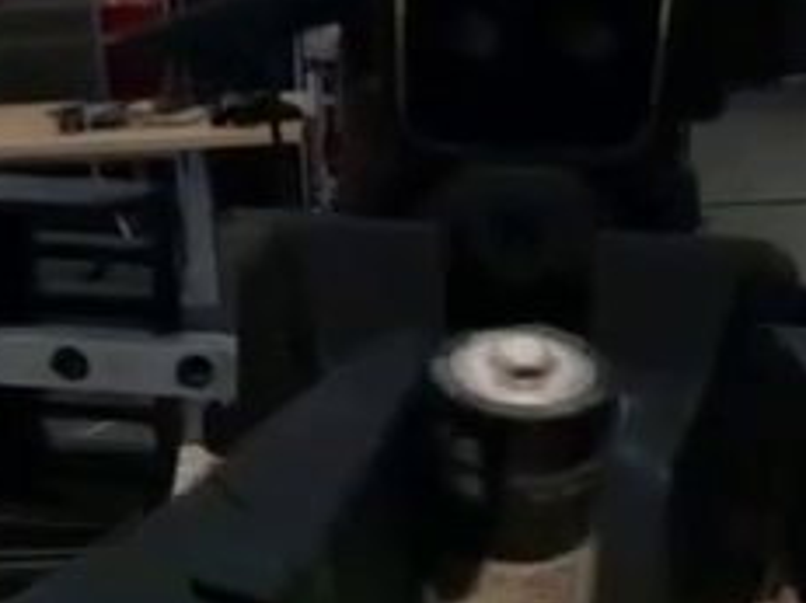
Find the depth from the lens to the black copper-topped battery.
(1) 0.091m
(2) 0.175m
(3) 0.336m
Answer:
(1) 0.091m
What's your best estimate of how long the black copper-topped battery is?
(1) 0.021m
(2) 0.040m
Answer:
(1) 0.021m
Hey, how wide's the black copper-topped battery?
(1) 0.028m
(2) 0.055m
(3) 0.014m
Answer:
(3) 0.014m
